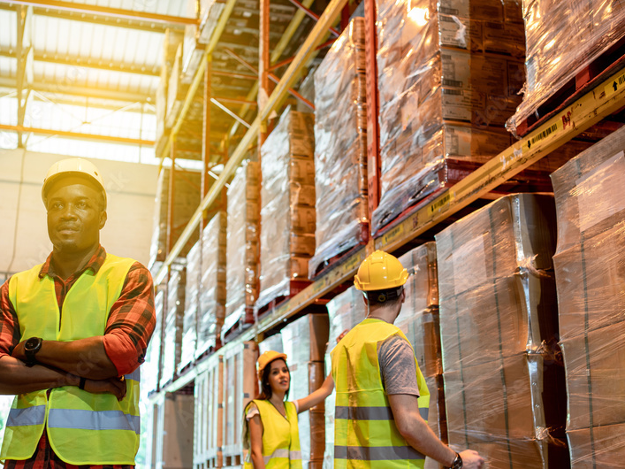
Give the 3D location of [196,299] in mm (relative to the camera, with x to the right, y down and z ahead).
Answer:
(-1512, 848, 9958)

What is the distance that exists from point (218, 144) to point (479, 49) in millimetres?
10552

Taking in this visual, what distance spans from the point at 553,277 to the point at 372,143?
6.66ft

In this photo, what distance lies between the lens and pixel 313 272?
585 cm

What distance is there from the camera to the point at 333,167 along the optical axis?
556cm

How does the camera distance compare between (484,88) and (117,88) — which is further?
(117,88)

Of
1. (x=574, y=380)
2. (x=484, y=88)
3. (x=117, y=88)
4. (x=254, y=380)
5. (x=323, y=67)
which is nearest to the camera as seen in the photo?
(x=574, y=380)

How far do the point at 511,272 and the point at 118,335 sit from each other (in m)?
1.85

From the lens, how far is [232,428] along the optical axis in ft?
26.0

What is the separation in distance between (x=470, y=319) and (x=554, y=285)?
423mm

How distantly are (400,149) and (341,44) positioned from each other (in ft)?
4.65

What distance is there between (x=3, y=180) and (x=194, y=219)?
9.88m

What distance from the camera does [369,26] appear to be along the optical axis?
523 centimetres

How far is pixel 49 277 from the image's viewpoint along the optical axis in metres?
2.16

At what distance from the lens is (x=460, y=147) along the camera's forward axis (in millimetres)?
4043

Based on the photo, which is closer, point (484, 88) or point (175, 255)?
point (484, 88)

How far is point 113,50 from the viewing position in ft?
59.6

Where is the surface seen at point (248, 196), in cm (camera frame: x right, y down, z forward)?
(-65, -38, 787)

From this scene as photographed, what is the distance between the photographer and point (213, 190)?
972cm

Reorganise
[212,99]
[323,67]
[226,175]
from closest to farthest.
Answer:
[323,67] < [226,175] < [212,99]

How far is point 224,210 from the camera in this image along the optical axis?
969 centimetres

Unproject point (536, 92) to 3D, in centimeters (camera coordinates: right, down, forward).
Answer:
(97, -61, 341)

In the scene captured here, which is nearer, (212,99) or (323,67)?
(323,67)
